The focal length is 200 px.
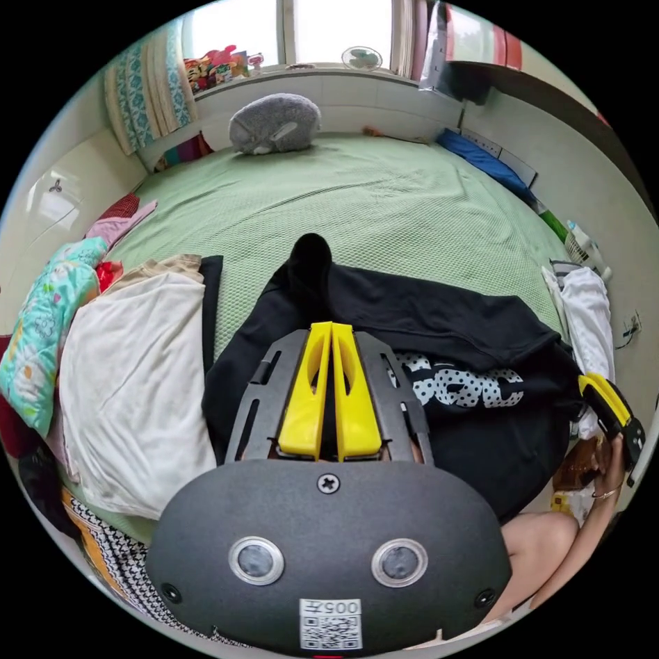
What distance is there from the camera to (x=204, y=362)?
0.216 m

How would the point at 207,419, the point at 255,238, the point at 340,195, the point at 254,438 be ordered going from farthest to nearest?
1. the point at 340,195
2. the point at 255,238
3. the point at 207,419
4. the point at 254,438

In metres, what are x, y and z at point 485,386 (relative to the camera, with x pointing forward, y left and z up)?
(0.200, -0.204, -0.073)

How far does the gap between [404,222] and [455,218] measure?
0.556 feet

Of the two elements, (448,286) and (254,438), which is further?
(448,286)

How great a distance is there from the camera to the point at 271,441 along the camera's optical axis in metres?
0.061

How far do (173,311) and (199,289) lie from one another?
49 mm

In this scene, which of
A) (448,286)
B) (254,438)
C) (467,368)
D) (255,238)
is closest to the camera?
(254,438)

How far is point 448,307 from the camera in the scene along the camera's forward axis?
27.2 cm

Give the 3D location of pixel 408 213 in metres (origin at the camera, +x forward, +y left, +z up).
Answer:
(0.387, -0.182, 0.271)

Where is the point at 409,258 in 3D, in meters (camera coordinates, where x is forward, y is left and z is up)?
(0.330, -0.146, 0.131)

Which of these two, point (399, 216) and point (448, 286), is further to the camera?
point (399, 216)

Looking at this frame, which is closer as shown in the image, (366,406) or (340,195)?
(366,406)

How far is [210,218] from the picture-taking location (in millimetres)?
409

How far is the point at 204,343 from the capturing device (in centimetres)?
22.6

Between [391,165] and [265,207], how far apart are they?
53.8cm

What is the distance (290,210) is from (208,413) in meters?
0.426

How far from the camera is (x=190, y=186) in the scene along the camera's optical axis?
0.562 m

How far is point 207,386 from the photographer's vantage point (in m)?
0.180

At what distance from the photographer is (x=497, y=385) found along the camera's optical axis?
19.8 cm

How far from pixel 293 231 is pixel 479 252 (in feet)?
1.315

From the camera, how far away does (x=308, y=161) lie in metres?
0.599

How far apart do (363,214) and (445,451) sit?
458mm
